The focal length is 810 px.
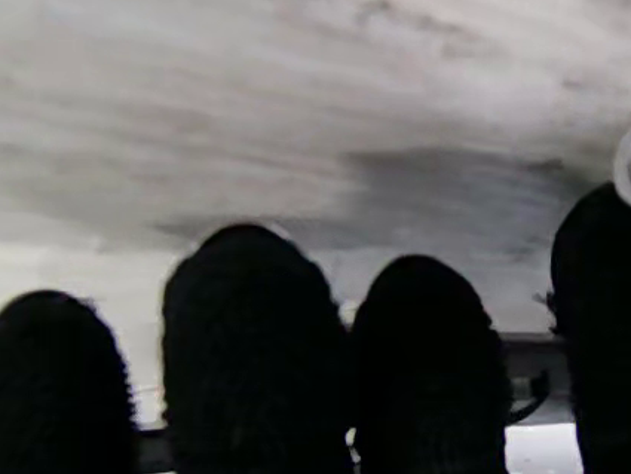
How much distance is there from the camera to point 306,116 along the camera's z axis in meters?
0.076

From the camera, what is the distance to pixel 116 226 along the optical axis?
10.0 cm

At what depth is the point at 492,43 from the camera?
6.5cm

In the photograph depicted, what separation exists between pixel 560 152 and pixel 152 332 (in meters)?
0.081

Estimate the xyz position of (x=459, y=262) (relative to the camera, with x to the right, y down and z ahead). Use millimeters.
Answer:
(21, 4, 114)

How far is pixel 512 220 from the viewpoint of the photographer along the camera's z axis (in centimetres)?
10.0

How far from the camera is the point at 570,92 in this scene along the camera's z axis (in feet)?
0.236

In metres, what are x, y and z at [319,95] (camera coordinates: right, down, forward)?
(0.001, -0.012, 0.073)

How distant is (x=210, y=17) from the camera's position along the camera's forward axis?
6.3 centimetres

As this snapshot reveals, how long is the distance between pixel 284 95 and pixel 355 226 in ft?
0.101

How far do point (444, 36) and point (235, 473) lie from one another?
0.043 meters

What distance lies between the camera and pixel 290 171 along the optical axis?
0.086m

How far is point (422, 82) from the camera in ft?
0.233

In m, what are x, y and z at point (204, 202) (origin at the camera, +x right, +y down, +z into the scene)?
(-0.011, -0.003, 0.094)

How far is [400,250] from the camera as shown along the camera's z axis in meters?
0.109
